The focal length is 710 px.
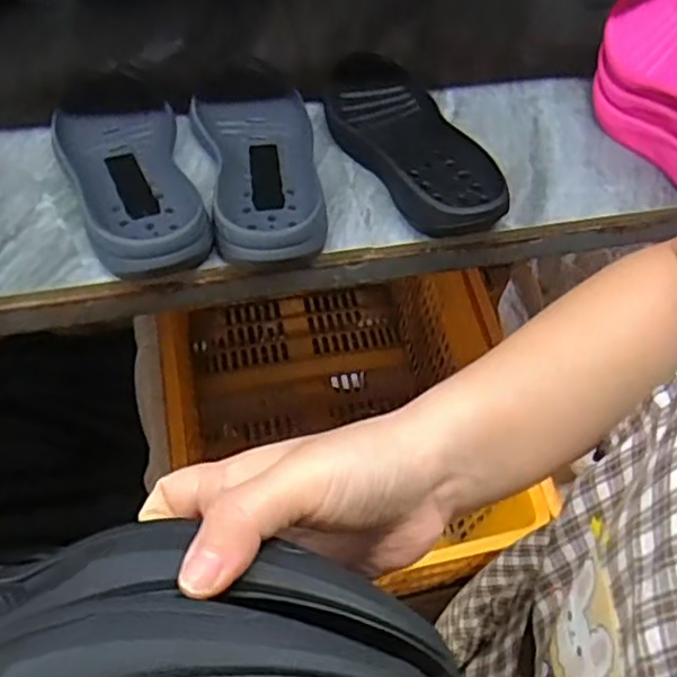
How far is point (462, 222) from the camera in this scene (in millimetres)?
563

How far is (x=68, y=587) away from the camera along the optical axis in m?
0.252

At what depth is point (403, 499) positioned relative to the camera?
267mm

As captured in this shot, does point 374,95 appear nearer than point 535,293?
Yes

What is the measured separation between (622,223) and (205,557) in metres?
0.525

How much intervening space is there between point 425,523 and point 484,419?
49 millimetres

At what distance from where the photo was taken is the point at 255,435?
134.9cm

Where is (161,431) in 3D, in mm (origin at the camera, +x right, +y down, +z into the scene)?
(-225, 119, 930)

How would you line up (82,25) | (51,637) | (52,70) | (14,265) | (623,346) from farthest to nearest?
(82,25)
(52,70)
(14,265)
(623,346)
(51,637)

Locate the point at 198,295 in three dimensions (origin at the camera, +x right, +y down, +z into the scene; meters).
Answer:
(-0.112, -0.035, 0.583)

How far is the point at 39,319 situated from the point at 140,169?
159 mm

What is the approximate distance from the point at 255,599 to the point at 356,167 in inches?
19.27

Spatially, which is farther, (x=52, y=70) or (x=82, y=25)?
(x=82, y=25)

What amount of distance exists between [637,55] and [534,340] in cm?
49.0

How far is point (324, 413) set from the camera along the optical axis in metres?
1.474

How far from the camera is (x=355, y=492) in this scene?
252 mm

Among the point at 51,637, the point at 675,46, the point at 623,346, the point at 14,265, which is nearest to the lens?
the point at 51,637

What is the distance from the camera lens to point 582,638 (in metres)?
0.275

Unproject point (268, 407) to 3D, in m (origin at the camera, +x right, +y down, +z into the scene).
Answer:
(-0.138, 0.138, 1.452)

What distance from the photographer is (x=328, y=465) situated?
25.0 centimetres

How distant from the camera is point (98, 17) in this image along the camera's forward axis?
857 mm

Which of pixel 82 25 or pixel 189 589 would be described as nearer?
pixel 189 589

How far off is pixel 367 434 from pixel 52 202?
46.4cm
